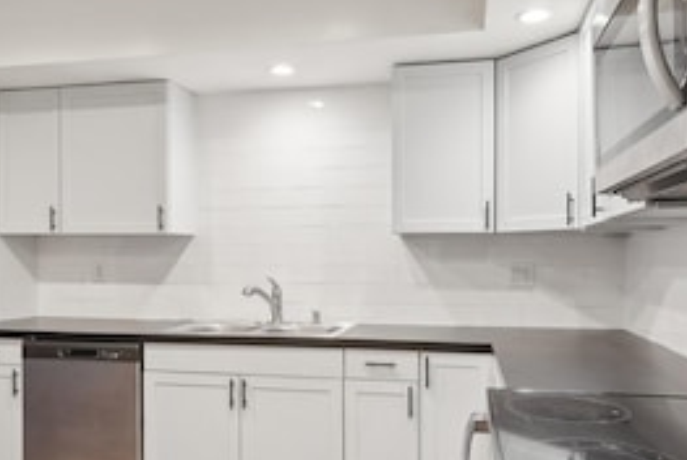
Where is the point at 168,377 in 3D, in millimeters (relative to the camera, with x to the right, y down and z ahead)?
(-781, 668, 2769)

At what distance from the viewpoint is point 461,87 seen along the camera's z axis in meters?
2.85

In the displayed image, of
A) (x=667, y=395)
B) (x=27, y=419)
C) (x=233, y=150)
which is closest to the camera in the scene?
(x=667, y=395)

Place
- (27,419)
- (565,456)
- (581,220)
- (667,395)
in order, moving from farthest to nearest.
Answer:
(27,419), (581,220), (667,395), (565,456)

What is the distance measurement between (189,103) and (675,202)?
255 cm

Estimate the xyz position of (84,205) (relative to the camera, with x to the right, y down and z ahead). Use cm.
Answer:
(-130, -11, 320)

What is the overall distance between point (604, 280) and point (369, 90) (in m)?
1.48

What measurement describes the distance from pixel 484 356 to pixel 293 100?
1653mm

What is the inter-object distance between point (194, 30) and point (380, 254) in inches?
53.1

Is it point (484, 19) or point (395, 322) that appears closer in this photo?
point (484, 19)

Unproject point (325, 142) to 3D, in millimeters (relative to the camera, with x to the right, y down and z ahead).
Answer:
(-97, -435, 3310)

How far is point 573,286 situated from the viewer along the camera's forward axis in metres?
2.97

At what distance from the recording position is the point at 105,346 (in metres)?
2.82

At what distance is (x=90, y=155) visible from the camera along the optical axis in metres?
3.20

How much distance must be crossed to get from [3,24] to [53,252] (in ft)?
3.98

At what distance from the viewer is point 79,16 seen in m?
2.95

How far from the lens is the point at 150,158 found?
3142mm

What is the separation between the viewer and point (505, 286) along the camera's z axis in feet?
9.99

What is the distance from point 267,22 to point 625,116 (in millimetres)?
1875

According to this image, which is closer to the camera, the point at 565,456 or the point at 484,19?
the point at 565,456

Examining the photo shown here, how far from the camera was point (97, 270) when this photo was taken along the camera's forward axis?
3.52 m

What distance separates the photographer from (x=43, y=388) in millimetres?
2864

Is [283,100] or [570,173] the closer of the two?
[570,173]
